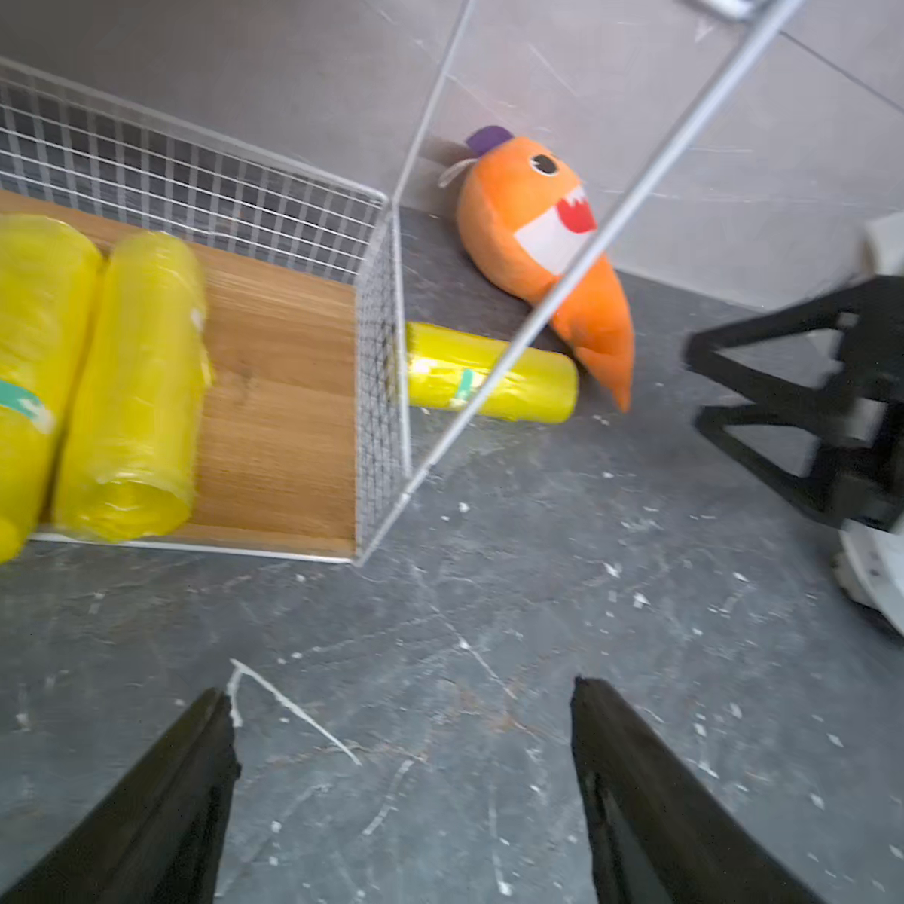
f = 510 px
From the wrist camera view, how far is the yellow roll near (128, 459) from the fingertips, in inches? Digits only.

5.7

